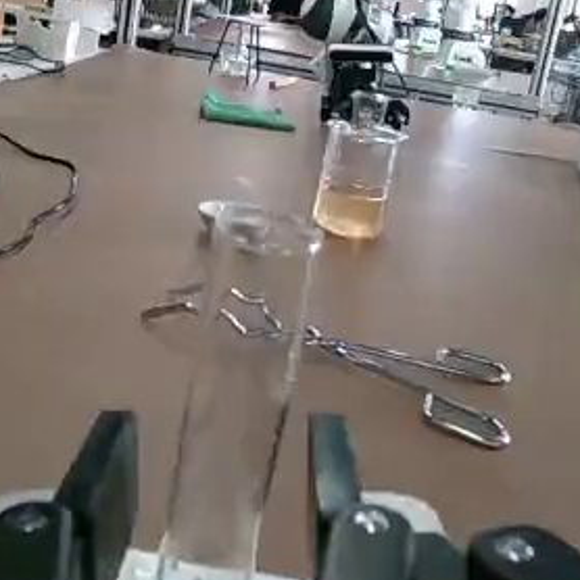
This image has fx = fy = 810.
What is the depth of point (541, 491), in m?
0.398
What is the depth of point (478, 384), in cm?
50.2
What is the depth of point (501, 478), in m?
0.403
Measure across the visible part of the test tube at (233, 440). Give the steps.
Real size ≈ 1.7 cm
Edge pixels: (181, 431), (277, 448)
Size in the image = sqrt((277 - 181)^2 + (448 - 431)^2) = 97 px
